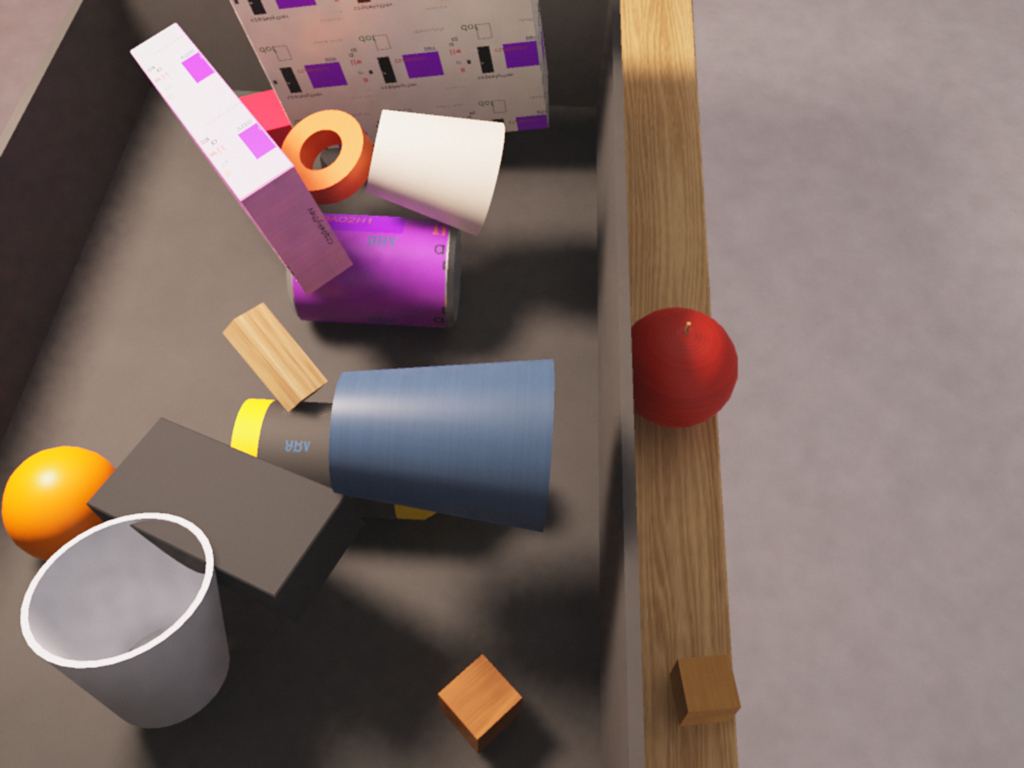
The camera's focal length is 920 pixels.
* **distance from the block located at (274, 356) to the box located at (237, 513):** 10.3 cm
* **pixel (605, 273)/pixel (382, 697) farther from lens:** pixel (605, 273)
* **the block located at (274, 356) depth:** 52.8 cm
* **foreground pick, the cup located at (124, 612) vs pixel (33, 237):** the cup located at (124, 612)
